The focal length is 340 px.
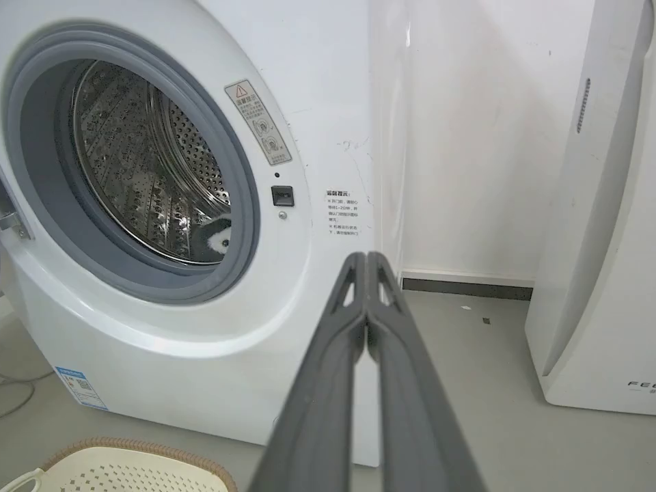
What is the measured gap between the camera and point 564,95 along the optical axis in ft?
2.092

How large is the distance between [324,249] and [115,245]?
38.3 cm

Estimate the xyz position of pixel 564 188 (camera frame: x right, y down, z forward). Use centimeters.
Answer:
(40.9, -10.0, 54.0)

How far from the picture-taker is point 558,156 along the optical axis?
688 millimetres

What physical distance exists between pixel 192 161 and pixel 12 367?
2.285ft

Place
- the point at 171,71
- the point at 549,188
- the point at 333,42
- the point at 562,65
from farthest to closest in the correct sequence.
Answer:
the point at 549,188, the point at 562,65, the point at 171,71, the point at 333,42

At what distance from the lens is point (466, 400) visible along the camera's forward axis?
64.8cm

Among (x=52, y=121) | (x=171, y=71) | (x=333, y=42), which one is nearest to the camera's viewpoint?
(x=333, y=42)

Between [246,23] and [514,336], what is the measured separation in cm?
82.5

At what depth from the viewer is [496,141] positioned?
28.41 inches

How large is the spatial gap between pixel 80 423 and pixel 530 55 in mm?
1170

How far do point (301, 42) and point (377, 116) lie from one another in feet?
0.275

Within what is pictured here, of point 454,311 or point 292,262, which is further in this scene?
point 454,311

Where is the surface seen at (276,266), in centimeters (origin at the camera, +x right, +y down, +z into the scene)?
(-6.0, 2.4, 41.0)

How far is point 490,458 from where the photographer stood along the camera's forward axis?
0.545 meters

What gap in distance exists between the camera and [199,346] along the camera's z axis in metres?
0.513

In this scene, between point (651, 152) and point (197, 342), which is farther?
point (197, 342)

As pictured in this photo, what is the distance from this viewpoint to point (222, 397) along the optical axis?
0.545m

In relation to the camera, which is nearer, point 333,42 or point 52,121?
point 333,42

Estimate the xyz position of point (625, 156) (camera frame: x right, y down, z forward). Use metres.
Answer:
(0.385, -0.117, 0.391)

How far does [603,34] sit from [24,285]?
0.922 m

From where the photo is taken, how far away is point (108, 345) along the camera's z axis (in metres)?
0.559

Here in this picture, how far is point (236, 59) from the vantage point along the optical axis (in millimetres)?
305
